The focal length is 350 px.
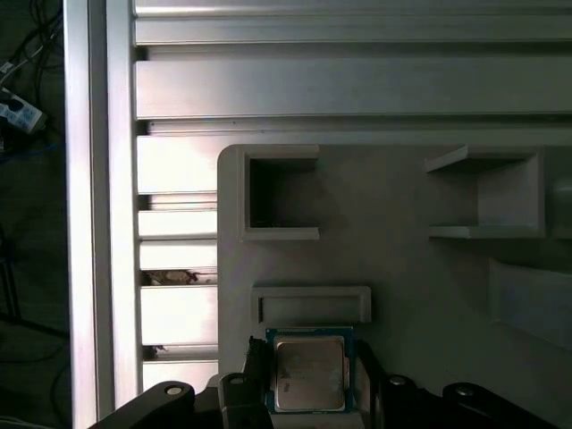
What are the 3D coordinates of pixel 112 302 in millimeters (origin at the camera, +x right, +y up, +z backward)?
(-92, -44, -186)

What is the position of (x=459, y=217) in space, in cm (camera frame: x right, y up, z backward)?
(9.0, 0.1, -18.2)

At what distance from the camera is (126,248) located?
7.31 inches

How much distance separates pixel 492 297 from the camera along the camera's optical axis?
0.599 feet

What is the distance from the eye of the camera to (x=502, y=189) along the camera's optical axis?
0.534 ft

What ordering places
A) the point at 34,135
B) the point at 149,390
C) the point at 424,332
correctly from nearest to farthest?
the point at 149,390, the point at 424,332, the point at 34,135

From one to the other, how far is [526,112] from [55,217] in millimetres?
1149

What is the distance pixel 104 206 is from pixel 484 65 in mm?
219

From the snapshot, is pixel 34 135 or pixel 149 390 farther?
pixel 34 135

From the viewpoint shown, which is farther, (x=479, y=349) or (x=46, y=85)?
(x=46, y=85)

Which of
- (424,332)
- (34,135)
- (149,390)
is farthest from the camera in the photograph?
(34,135)

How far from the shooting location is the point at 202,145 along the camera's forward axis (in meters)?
0.19

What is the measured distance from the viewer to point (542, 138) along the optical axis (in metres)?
0.19

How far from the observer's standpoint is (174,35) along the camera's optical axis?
18.7 centimetres

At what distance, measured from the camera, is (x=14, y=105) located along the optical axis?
0.98 m

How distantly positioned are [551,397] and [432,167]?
0.449ft

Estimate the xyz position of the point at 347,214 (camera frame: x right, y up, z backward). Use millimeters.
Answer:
(31, 2, -181)

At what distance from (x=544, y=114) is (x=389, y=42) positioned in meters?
0.09

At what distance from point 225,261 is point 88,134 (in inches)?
3.88

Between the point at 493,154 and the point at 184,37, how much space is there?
0.16 metres

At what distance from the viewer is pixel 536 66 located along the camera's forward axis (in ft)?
0.62

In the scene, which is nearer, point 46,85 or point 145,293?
point 145,293

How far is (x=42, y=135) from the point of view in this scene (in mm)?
1014
